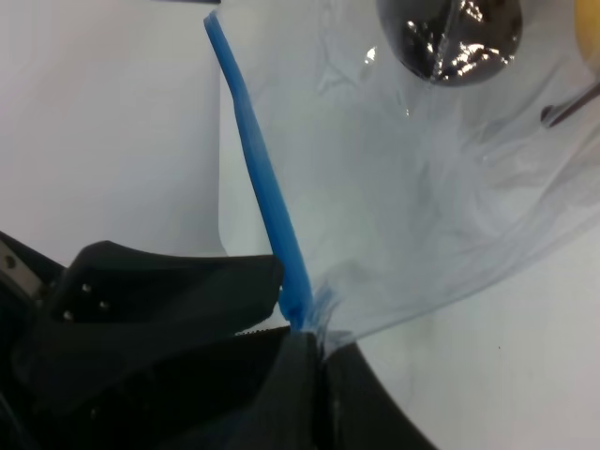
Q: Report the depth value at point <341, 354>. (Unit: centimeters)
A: 10.4
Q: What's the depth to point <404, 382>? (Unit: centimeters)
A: 35.5
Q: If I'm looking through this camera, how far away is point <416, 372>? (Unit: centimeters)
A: 34.2
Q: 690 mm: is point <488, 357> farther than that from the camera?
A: No.
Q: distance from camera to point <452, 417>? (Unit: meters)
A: 0.314
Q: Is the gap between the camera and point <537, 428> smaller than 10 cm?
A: No.
